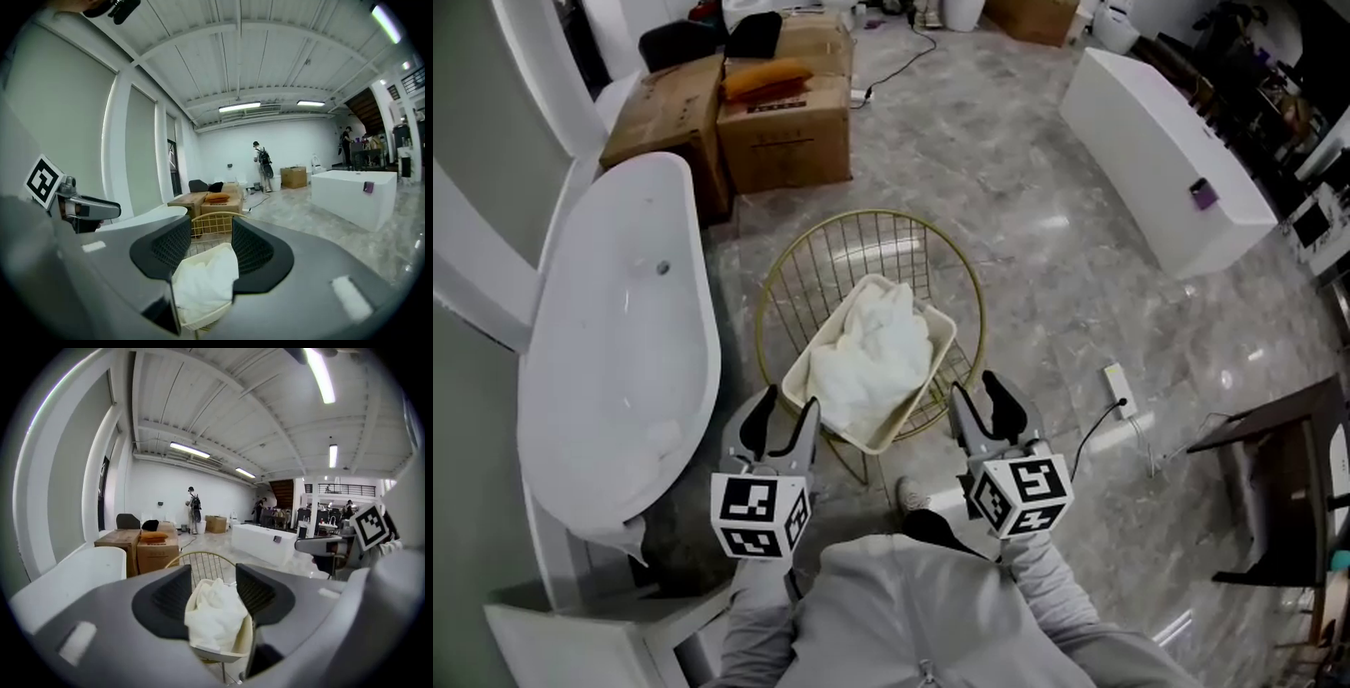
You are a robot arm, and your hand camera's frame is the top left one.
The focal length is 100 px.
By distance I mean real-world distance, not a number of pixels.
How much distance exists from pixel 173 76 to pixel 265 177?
3.449 metres

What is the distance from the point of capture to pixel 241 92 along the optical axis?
84.02 inches

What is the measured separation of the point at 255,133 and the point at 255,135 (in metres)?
0.079

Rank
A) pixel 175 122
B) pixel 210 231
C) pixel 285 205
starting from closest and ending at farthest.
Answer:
pixel 210 231
pixel 285 205
pixel 175 122

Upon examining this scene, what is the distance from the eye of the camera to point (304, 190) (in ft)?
7.385

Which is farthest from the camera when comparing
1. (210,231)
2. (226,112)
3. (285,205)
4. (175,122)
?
(226,112)

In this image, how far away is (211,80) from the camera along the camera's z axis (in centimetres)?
180.4

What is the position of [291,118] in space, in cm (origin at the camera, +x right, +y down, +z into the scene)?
(286.9, -188.4, 297.0)

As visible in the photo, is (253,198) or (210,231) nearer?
(210,231)

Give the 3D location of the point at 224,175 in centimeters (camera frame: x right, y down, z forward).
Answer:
(42.7, 18.9, 376.6)

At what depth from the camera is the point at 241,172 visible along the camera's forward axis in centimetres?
360.2

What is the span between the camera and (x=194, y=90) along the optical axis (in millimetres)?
2029

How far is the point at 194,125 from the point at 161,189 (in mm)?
2750

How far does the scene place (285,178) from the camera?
9.808ft

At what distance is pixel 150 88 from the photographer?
1.374 meters

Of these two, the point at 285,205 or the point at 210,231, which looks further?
the point at 285,205

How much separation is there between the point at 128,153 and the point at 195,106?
78.99 inches

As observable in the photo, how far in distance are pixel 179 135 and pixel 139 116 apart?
1.284 meters

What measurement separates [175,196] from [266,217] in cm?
193.9

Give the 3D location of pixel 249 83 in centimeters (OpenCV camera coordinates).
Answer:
(89.8, -204.4, 192.4)

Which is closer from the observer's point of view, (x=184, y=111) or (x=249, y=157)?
(x=184, y=111)

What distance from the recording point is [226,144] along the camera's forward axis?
3725mm

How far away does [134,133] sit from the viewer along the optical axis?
1.264 m
